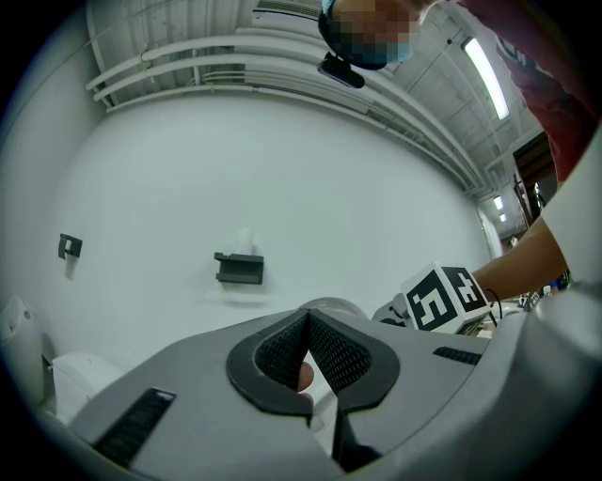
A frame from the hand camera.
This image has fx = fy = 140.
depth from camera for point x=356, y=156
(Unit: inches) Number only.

35.8

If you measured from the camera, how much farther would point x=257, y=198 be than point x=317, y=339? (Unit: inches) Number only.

20.2

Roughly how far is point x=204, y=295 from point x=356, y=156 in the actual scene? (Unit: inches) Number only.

47.1

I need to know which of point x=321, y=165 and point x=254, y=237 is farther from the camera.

point x=321, y=165

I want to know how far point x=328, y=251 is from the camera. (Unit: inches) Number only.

24.2

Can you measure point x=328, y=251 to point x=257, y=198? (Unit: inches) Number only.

15.5

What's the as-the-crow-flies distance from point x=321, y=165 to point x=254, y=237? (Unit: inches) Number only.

22.2

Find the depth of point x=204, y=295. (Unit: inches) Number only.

17.1

